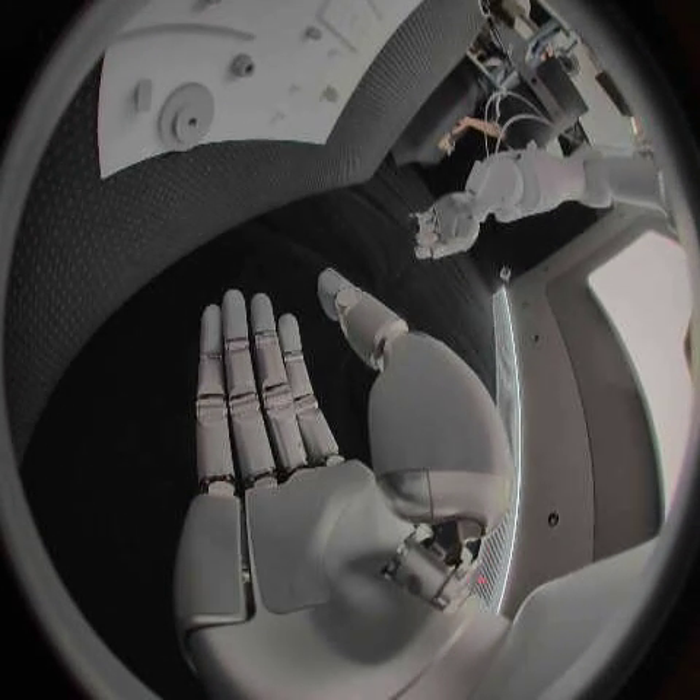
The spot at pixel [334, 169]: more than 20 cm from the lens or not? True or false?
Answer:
true
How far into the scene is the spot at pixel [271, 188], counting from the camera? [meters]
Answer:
Approximately 0.323 m.
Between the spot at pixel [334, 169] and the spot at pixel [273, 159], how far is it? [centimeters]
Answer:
They're about 24.8 cm apart.
